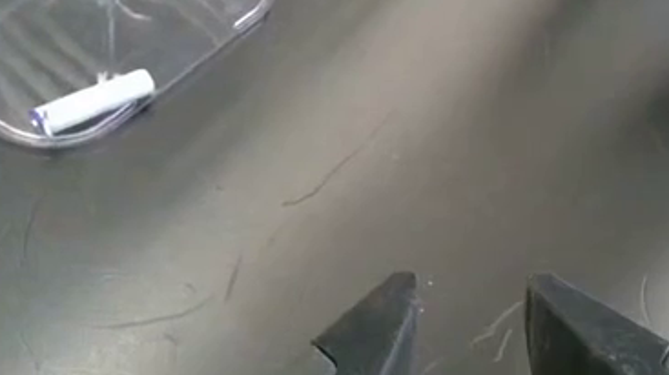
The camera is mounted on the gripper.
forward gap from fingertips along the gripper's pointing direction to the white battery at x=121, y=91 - 13.6 cm
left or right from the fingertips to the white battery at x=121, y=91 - left
